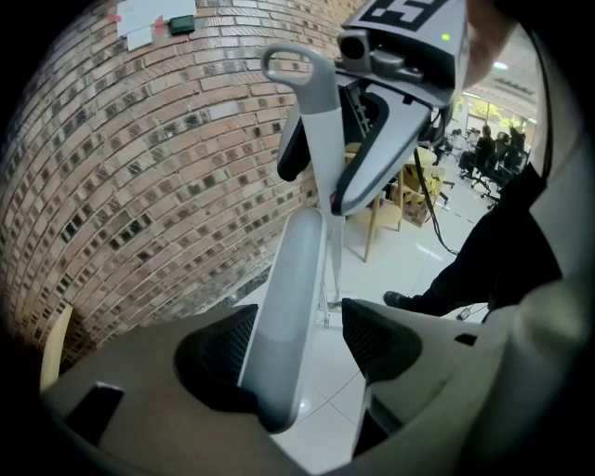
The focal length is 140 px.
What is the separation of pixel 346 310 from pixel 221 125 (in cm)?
65.9

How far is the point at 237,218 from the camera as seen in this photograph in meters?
0.65

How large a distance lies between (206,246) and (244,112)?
620 millimetres

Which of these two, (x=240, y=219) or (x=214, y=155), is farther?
(x=240, y=219)

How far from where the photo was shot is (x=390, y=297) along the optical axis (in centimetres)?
69.3

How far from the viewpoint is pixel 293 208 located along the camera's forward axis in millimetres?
859

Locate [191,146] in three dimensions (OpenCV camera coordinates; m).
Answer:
(-0.393, -0.323, 0.384)

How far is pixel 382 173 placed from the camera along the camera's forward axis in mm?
69

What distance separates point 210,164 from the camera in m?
0.46

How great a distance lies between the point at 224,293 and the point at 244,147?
82.6 cm

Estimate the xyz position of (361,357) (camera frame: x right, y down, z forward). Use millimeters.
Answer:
(38, 75, 65)

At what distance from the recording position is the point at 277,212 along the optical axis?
0.79m

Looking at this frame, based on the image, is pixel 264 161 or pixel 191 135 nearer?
pixel 191 135

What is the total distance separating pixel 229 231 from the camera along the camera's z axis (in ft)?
2.13

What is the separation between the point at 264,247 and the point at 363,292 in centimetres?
68.3

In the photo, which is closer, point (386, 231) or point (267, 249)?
point (267, 249)

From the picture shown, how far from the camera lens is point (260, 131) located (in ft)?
1.71

